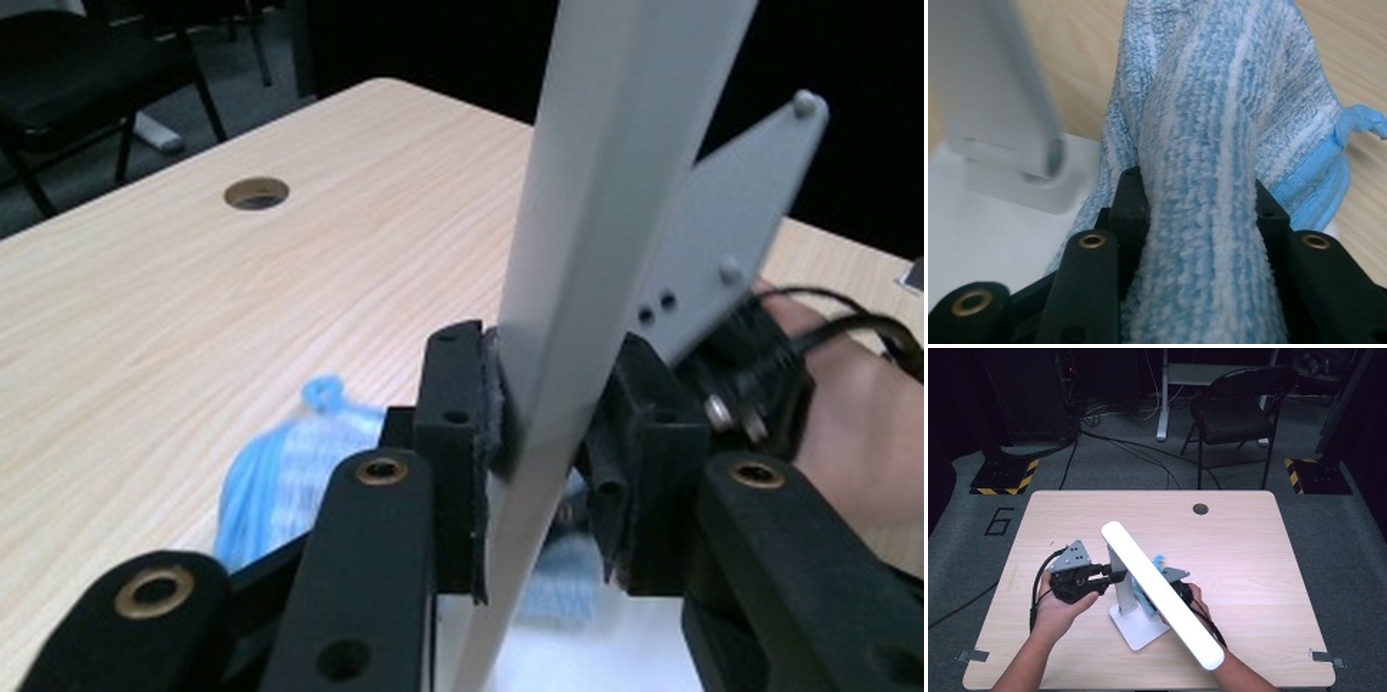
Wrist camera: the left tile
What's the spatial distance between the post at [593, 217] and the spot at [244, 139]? Roughly 554 mm.
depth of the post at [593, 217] Roughly 66 mm.
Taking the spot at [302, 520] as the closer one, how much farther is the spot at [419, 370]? Roughly 137 mm.
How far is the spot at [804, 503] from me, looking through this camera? Roughly 66 mm.
